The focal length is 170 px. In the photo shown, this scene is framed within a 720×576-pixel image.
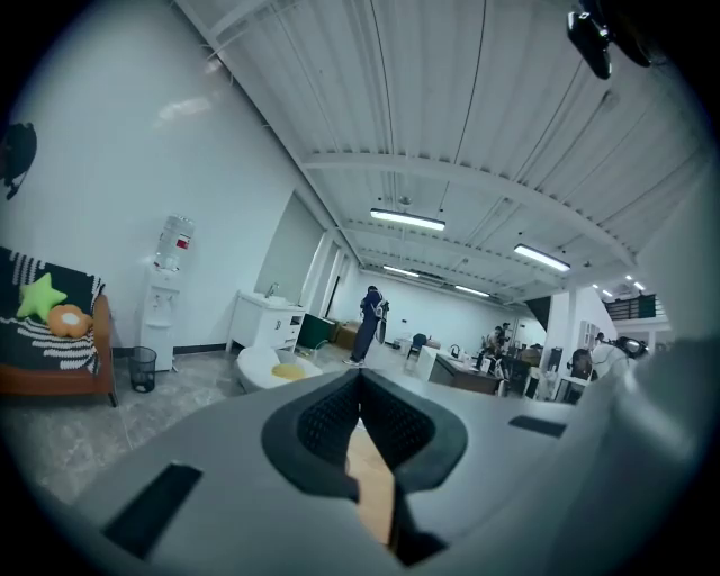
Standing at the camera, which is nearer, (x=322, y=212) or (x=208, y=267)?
(x=208, y=267)

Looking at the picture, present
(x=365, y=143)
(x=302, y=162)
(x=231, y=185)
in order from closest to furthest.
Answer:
(x=231, y=185)
(x=365, y=143)
(x=302, y=162)

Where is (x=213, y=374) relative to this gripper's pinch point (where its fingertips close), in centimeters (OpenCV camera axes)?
(-141.3, 78.2, 111.6)

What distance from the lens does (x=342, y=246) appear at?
4.473 m

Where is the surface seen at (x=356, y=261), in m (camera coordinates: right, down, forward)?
(-0.087, -0.783, 5.015)

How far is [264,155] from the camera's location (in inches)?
61.52

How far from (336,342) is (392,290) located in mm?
2393

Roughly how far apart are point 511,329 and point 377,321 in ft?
16.024

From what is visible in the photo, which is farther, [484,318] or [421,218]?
[484,318]

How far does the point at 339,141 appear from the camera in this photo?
1.676 metres

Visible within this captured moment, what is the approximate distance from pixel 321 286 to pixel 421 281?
299.0 centimetres

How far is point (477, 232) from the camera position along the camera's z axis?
2.573 metres

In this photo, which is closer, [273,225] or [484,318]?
[273,225]

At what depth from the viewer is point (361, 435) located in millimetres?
680

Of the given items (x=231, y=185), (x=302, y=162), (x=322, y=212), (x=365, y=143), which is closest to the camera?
(x=231, y=185)

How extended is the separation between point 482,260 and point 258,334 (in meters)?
4.598

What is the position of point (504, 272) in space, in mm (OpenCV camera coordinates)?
(3740, -383, 3562)

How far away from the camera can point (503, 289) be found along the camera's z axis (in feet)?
13.591

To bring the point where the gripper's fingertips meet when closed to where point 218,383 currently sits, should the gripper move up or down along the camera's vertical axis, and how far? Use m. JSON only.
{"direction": "down", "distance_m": 0.813}

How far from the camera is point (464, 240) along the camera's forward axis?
9.879 ft

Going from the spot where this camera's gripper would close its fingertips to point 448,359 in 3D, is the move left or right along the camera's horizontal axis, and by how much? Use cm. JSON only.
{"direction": "right", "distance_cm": 106.9}

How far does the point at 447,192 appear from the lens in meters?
2.006

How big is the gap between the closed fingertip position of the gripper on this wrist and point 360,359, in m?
3.126

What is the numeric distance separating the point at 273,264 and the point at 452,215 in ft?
9.764

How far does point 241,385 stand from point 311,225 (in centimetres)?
286.2

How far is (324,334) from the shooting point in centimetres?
305.4

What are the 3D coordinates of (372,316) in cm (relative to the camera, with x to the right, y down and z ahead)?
(25.5, 53.2, 306.2)
